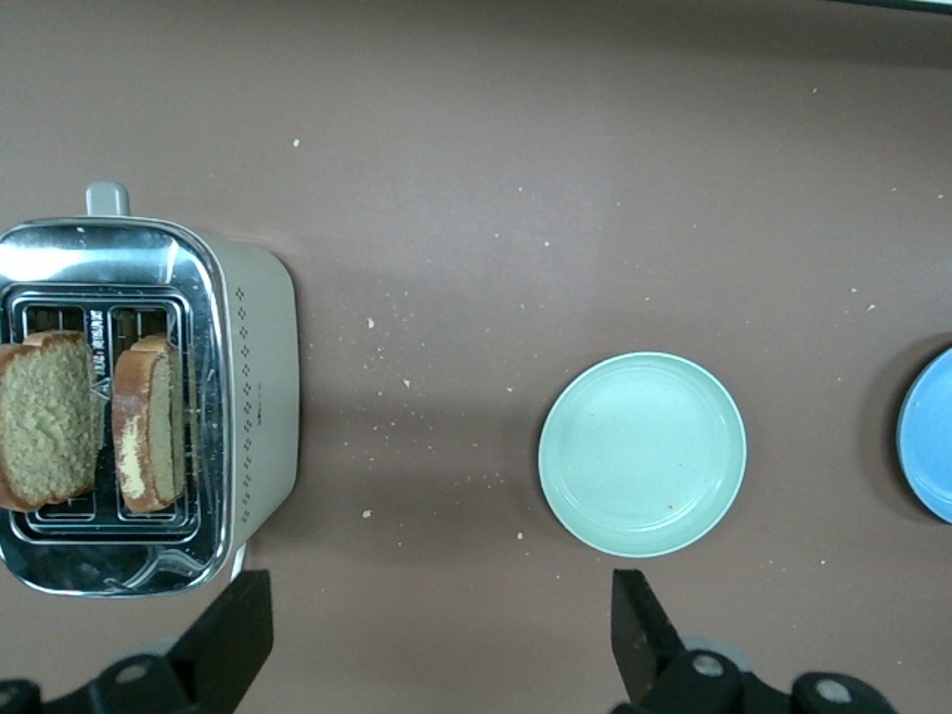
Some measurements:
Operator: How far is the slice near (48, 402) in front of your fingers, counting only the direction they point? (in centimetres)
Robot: In the gripper's forward direction, the gap from the tips to the slice near (48, 402) measures 18.9 centimetres.
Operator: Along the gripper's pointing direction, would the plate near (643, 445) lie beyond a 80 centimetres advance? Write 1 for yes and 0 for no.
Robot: 0
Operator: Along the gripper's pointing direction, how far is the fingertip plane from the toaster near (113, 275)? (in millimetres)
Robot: Along the gripper's pointing direction, the toaster near (113, 275) lies ahead of the fingertips by 198 millimetres.
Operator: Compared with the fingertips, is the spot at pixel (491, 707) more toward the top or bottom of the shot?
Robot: The spot at pixel (491, 707) is nearer the bottom of the shot than the fingertips.
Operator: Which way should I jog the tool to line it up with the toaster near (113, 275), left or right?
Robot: From the hand's current position, the toaster near (113, 275) is to the left.
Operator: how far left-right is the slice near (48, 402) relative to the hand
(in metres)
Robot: Lining my fingers up with the slice near (48, 402) takes a sideways move of 0.256 metres left.
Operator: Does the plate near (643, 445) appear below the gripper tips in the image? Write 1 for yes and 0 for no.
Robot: 0.
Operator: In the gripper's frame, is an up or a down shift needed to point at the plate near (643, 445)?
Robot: In the gripper's own frame, the vertical direction toward the plate near (643, 445) is down.
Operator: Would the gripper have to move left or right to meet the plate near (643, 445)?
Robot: For alignment with the plate near (643, 445), the direction of travel is right.
